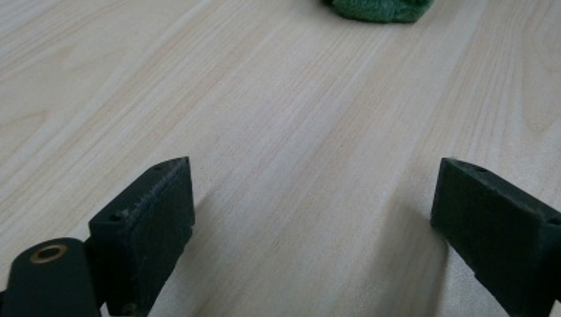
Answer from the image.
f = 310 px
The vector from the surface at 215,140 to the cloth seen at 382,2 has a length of 9.8 cm.
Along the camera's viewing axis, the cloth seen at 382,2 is 13.9 cm out.
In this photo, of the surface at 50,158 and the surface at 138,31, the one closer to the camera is the surface at 50,158.
